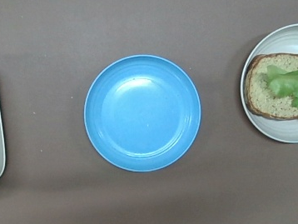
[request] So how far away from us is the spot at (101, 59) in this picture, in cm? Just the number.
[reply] 56.5
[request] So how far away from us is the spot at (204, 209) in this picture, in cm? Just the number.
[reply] 60.2
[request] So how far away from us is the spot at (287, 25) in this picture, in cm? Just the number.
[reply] 60.4
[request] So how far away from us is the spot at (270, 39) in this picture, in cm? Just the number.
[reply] 59.2
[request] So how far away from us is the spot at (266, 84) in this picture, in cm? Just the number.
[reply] 58.2
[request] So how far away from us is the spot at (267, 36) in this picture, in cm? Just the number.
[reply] 58.1
